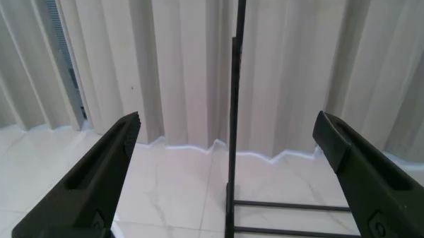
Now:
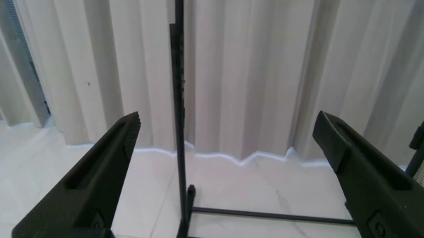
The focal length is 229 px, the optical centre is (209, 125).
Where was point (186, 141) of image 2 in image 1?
[219, 140]
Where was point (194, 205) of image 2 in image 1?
[235, 198]
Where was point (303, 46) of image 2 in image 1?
[332, 50]
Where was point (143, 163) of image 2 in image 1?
[181, 161]
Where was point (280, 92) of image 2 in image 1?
[309, 92]
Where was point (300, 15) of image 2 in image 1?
[330, 21]
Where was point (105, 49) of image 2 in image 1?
[146, 56]
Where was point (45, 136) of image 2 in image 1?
[84, 138]
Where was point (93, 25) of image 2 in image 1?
[137, 35]
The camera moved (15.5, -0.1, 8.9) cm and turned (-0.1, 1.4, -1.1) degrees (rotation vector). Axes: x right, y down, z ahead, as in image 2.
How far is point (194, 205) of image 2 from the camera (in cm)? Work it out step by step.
In image 1: (235, 198)
Lens distortion: small
With the camera's turn undone = (235, 198) rotated by (0.1, -1.4, 1.1) degrees = (228, 198)
Parallax in x = 228 - 194 = 34 px
Pixels from centre = 228 - 209 = 19 px
Depth = (focal length * move right - pixels from centre * move ahead) / parallax = (229 * 15.5 - 19 * 8.9) / 34 = (3549.5 - 169.1) / 34 = 3380.4 / 34 = 99.4 cm
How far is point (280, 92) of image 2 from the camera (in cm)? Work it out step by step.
In image 1: (309, 92)
Lens distortion: small
With the camera's turn undone = (309, 92) rotated by (0.1, -1.4, 1.1) degrees = (303, 94)
Parallax in x = 303 - 280 = 23 px
Pixels from centre = 303 - 209 = 94 px
Depth = (focal length * move right - pixels from centre * move ahead) / parallax = (229 * 15.5 - 94 * 8.9) / 23 = (3549.5 - 836.6) / 23 = 2712.9 / 23 = 118.0 cm
